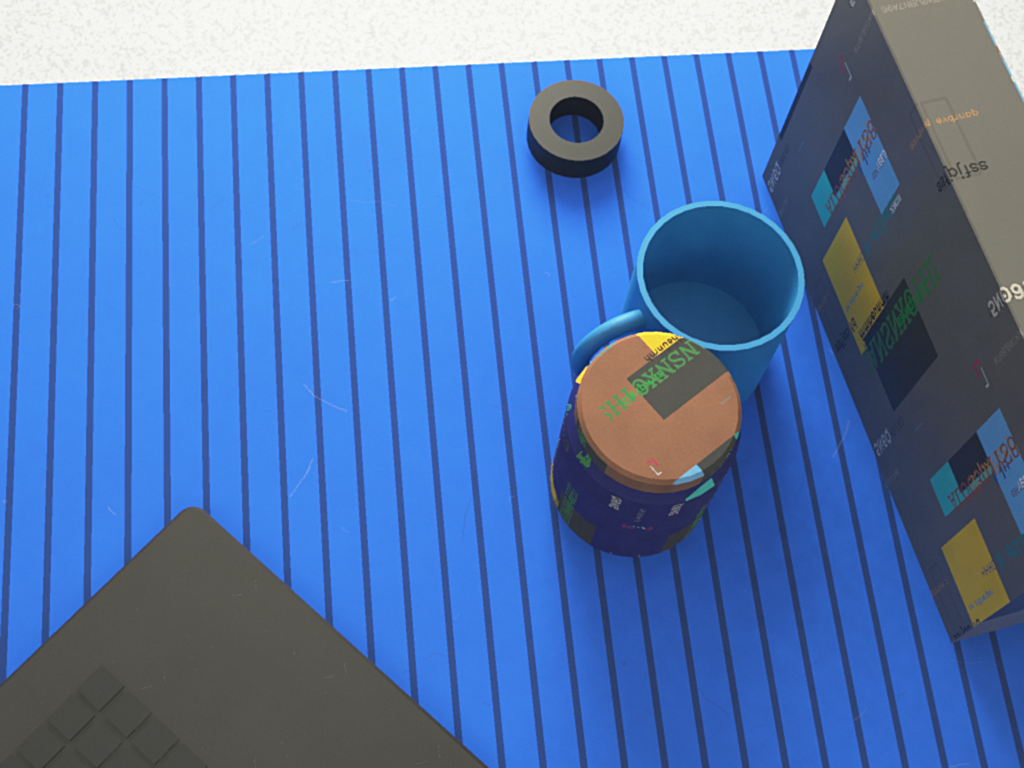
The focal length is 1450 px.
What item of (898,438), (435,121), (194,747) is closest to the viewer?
(194,747)

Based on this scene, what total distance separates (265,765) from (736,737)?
233mm

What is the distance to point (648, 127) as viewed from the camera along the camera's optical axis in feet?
2.849

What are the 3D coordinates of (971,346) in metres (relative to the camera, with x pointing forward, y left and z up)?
(0.657, -0.208, 0.017)

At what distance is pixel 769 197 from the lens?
2.802 feet

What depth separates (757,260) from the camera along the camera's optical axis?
0.775m

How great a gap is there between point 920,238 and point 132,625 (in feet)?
1.396

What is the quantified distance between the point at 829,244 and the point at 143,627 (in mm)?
411

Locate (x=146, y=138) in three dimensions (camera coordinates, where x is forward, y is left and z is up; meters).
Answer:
(0.843, 0.213, 0.143)

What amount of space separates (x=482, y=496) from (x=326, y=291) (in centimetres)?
14.8

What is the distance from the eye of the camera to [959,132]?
65.0 centimetres

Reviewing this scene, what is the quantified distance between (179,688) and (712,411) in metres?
0.291

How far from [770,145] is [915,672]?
12.65 inches

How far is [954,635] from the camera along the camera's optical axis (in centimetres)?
74.5

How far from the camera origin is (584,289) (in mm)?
821

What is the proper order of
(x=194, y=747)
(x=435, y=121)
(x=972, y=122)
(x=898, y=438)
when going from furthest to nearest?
(x=435, y=121) > (x=898, y=438) > (x=194, y=747) > (x=972, y=122)

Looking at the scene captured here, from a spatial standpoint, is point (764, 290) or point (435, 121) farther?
point (435, 121)

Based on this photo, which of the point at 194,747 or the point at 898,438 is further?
the point at 898,438

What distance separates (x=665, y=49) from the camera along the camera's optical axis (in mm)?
1699

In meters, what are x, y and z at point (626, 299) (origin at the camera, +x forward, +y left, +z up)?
(0.764, -0.060, 0.045)

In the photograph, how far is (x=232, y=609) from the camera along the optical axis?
72.3cm

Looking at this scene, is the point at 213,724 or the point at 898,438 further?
the point at 898,438

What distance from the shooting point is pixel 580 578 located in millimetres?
753
